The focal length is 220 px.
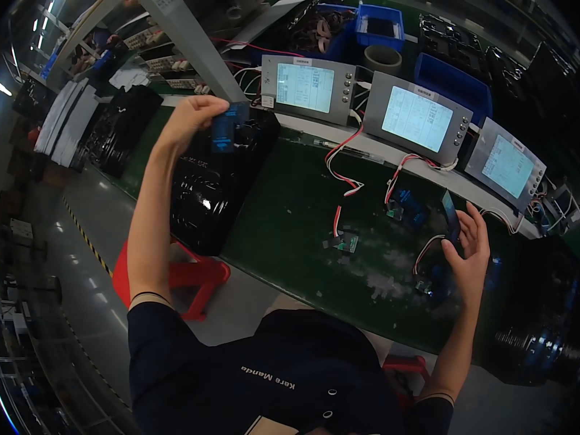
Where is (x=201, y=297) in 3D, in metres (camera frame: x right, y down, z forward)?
(-0.453, 0.414, 1.030)

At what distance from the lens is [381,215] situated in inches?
14.61

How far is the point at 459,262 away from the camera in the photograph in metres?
0.238

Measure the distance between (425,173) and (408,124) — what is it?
10.2cm

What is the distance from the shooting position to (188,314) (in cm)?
98.9

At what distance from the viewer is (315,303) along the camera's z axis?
0.364 meters

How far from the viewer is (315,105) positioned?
1.279ft

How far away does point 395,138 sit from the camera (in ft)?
1.191

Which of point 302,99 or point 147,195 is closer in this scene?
point 147,195

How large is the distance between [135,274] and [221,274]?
36.98 inches

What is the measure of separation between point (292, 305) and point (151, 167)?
46.4cm

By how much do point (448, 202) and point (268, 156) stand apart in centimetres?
34.0

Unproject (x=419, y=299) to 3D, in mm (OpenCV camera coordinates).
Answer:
(230, 144, 325)

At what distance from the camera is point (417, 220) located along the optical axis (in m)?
0.350

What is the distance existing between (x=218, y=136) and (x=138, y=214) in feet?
0.555

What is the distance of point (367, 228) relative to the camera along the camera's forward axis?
370mm

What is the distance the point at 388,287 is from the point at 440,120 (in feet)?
1.010

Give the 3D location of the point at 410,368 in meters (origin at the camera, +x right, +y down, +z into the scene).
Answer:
(0.525, 0.652, 0.694)

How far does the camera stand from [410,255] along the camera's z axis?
346 millimetres
